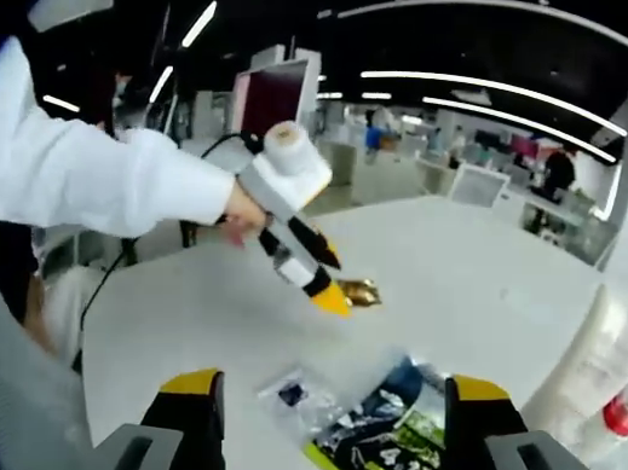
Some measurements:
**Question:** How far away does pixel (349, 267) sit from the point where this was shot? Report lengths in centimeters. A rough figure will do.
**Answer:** Approximately 41 cm

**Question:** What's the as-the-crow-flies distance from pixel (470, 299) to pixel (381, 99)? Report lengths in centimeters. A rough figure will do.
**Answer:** Approximately 443 cm

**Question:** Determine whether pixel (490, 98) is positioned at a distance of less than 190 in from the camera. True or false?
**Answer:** True

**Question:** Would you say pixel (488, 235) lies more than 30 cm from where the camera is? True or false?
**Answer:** True

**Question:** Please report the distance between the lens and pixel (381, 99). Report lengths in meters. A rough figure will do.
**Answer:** Approximately 3.91 m

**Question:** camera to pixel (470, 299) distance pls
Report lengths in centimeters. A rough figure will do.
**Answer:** Approximately 34 cm

